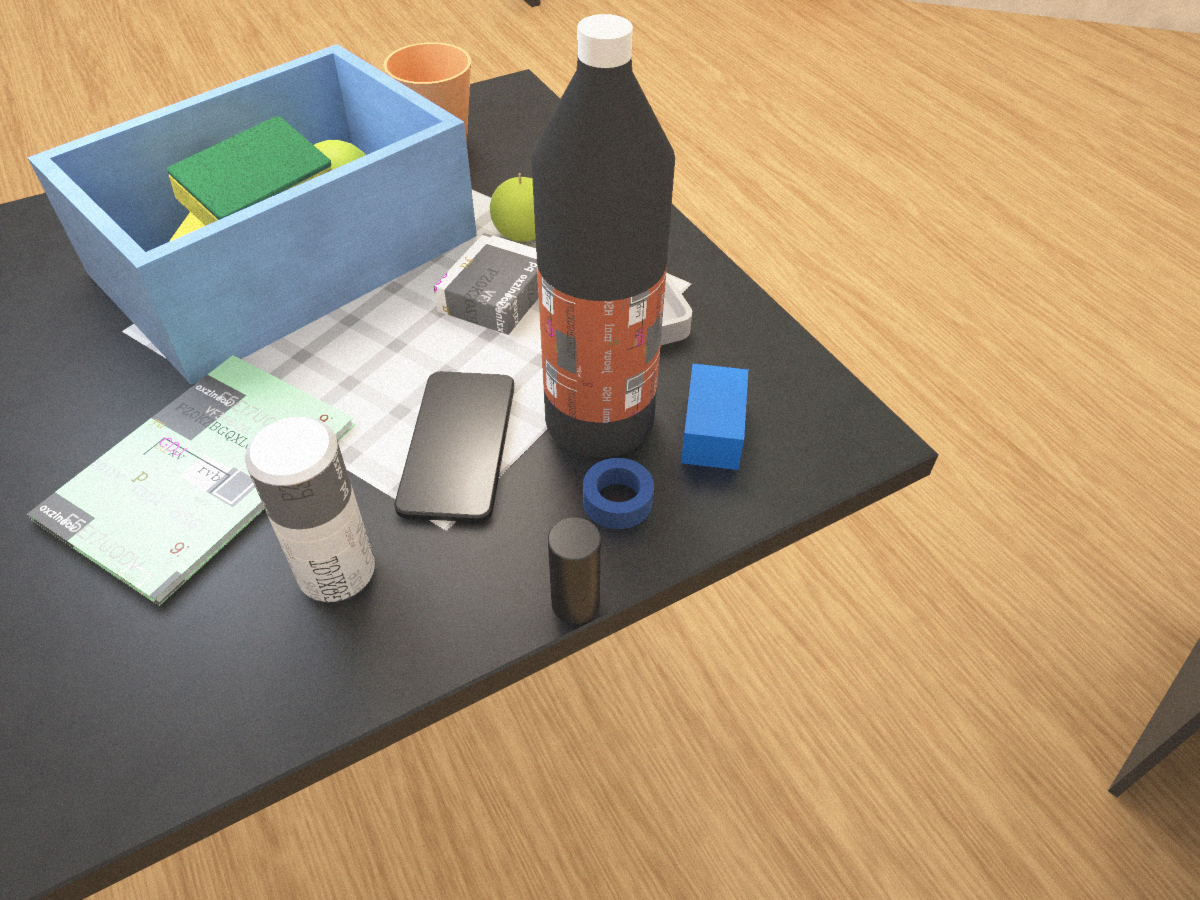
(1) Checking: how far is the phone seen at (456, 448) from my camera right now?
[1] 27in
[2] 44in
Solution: [1] 27in
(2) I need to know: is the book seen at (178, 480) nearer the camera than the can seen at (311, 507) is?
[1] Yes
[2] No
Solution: [2] No
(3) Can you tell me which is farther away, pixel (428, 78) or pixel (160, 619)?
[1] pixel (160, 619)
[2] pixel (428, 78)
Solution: [2] pixel (428, 78)
